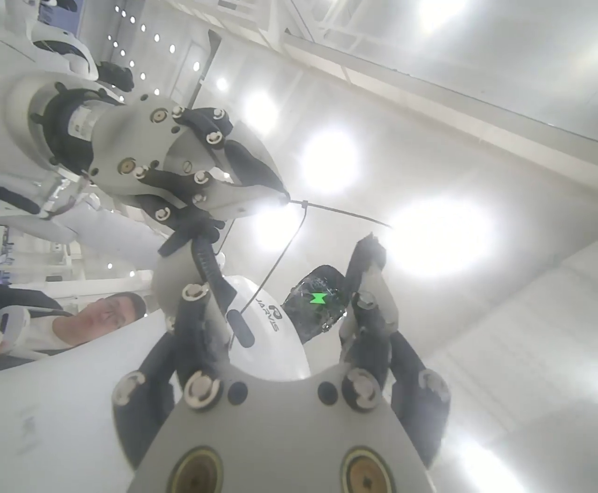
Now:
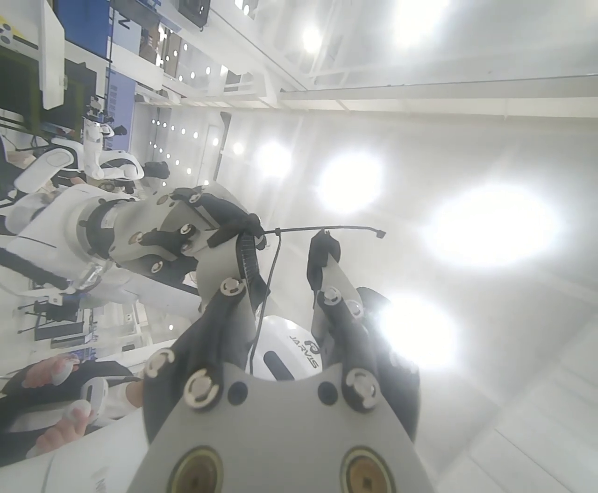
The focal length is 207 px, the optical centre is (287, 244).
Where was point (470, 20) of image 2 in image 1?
[486, 30]
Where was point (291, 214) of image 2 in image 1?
hidden
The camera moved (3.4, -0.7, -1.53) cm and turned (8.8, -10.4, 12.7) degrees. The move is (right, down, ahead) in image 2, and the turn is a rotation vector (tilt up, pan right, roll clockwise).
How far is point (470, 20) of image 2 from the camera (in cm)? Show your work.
In image 1: (486, 30)
Lens distortion: small
With the camera's turn undone = (486, 30) rotated by (-8.8, 10.4, -12.7) degrees = (476, 17)
Shift in x = 476 − 470 = 6 px, too small to triangulate
Estimated depth ≈ 185.2 cm
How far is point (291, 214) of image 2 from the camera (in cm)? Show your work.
In image 1: hidden, so can't triangulate
Estimated depth ≈ 337.5 cm
